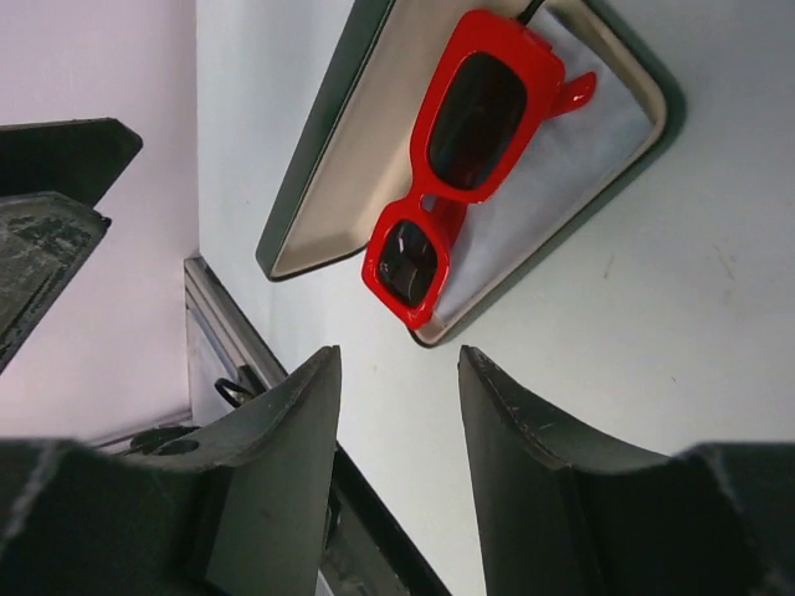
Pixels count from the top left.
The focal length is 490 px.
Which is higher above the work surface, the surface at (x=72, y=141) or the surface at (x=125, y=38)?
the surface at (x=72, y=141)
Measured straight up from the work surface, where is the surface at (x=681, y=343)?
0.0 inches
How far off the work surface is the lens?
6.6 inches
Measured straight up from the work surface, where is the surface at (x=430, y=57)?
1.8 inches
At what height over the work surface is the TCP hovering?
3.3 inches
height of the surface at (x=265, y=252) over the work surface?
3.2 inches
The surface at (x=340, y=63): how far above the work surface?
3.1 inches
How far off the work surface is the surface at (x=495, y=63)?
1.2 inches
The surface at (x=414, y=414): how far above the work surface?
0.0 inches
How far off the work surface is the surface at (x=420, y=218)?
1.3 inches
